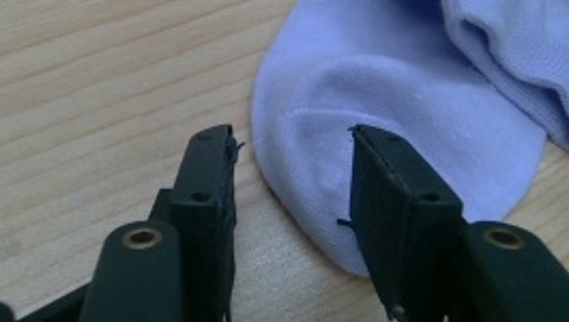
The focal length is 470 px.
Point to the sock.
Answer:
(424,82)

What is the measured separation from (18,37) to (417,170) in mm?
125

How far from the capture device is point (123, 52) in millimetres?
137

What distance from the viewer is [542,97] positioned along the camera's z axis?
134 millimetres

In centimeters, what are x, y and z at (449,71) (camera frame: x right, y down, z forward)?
(4.2, -2.3, 12.2)

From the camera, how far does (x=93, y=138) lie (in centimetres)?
12.4

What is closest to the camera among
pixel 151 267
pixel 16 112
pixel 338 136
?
pixel 151 267

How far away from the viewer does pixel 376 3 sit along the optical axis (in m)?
0.144

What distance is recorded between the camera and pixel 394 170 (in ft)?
0.262

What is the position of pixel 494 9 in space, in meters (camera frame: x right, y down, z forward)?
(0.055, -0.040, 0.125)

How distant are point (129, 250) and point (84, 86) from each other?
0.081 metres

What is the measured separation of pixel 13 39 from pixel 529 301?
14.7 centimetres

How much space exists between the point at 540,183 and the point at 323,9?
79mm

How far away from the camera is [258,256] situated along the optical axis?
115mm

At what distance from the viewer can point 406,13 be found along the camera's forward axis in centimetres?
13.7

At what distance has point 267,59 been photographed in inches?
5.42

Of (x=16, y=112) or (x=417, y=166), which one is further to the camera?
(x=16, y=112)

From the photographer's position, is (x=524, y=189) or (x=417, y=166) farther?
(x=524, y=189)
